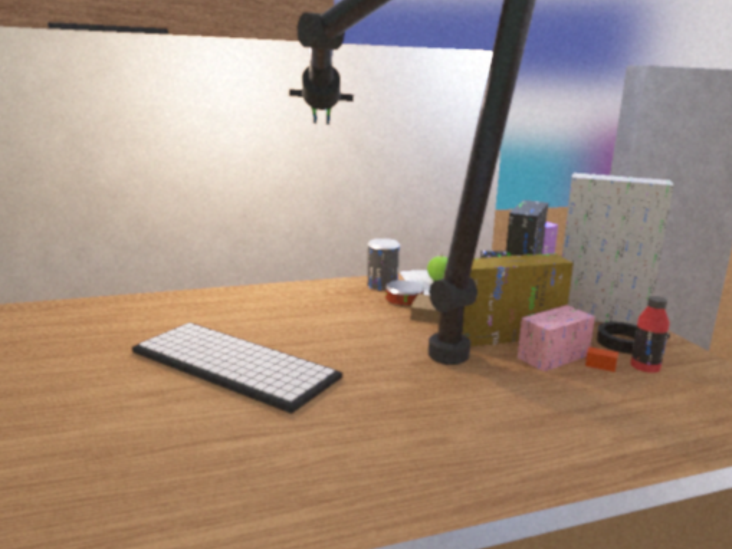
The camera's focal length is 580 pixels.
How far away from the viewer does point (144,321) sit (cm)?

about 115.8 cm

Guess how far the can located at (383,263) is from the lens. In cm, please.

about 131.6 cm

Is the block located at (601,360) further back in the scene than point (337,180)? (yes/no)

no

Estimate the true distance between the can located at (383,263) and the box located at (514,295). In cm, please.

about 35.5 cm

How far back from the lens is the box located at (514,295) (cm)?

about 105.8 cm

